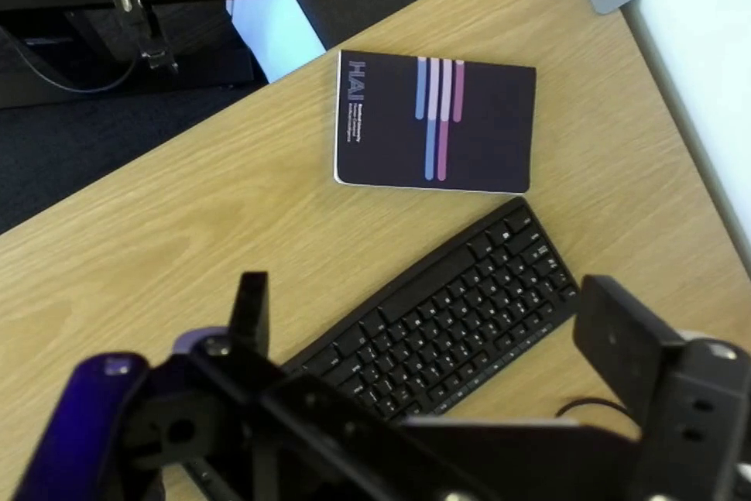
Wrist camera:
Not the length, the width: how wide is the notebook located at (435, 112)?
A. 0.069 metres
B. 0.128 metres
B
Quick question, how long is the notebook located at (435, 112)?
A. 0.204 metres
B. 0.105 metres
A
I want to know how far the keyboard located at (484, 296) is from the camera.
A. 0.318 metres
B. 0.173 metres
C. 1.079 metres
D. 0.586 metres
D
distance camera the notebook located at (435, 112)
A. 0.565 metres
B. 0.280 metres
A
